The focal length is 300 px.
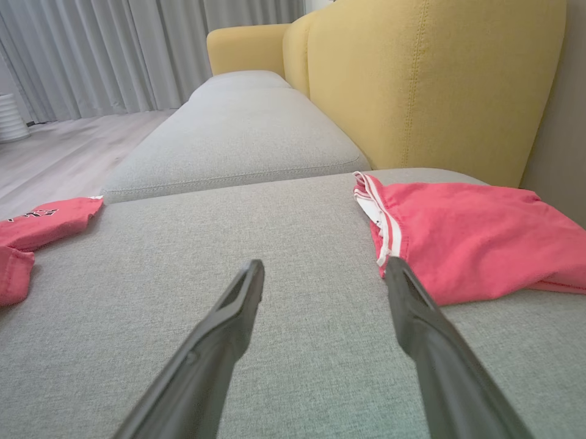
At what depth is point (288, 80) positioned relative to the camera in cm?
220.4

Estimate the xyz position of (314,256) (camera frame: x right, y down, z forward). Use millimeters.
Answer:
(19, 33, 258)

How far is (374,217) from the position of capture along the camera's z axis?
27.9 cm

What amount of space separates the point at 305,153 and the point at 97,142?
235.7 centimetres

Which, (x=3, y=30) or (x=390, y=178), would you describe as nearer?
(x=390, y=178)

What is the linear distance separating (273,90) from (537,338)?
1330 millimetres

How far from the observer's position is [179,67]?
3336mm

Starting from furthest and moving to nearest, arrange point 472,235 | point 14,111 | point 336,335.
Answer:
point 14,111 → point 472,235 → point 336,335

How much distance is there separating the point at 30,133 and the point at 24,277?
11.769 ft

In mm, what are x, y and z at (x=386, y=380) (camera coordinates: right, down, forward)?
(54, 92, 161)

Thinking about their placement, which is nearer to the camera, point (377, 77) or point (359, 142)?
point (377, 77)

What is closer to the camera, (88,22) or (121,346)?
(121,346)

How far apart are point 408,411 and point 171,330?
0.15 metres

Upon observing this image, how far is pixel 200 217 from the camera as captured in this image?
1.114 ft

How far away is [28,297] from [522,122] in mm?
749

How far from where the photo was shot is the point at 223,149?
2.133ft

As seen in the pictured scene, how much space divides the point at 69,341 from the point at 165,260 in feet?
0.29

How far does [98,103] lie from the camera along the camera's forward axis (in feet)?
11.11

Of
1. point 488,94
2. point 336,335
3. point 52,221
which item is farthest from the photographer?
point 488,94

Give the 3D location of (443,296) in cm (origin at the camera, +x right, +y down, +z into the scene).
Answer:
(10.5, 5.3, 19.7)

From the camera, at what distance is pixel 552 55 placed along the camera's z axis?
0.49 metres

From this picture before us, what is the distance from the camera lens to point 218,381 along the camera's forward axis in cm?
7.0

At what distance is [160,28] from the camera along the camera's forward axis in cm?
313.4
